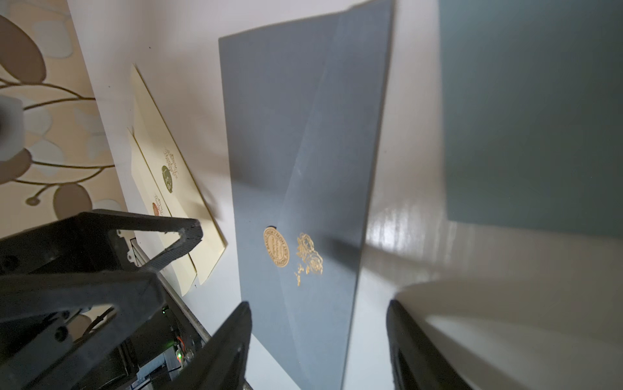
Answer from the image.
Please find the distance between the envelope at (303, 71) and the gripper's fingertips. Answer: 99 mm
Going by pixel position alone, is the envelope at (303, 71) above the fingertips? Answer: yes
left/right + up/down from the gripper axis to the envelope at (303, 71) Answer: 6 mm to the left, then 89 mm up
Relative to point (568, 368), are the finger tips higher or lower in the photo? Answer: higher
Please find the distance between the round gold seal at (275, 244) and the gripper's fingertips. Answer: 55 mm
